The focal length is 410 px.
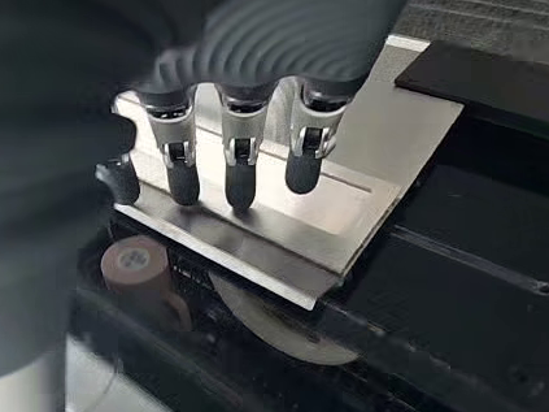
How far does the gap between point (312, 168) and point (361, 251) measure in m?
0.040

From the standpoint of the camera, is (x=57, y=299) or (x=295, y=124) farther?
(x=295, y=124)

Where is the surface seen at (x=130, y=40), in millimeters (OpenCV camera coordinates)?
(-19, -22, 54)

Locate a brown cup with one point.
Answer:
(140, 269)

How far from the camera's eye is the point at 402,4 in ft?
0.294

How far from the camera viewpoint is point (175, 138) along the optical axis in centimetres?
14.7

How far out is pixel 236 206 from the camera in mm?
177

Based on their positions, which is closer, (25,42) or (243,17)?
(25,42)

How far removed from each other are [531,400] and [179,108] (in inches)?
6.47

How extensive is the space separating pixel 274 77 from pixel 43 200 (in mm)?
60

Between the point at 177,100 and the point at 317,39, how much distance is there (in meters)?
0.059

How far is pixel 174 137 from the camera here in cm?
14.7

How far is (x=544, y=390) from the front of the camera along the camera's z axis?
0.163 m

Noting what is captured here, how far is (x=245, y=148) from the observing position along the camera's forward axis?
0.518 ft

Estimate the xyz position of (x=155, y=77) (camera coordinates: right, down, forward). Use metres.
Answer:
(-0.024, -0.025, 0.082)

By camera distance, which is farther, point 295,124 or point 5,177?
point 295,124

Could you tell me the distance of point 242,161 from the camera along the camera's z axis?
16.3cm

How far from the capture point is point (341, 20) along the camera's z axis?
8.4cm
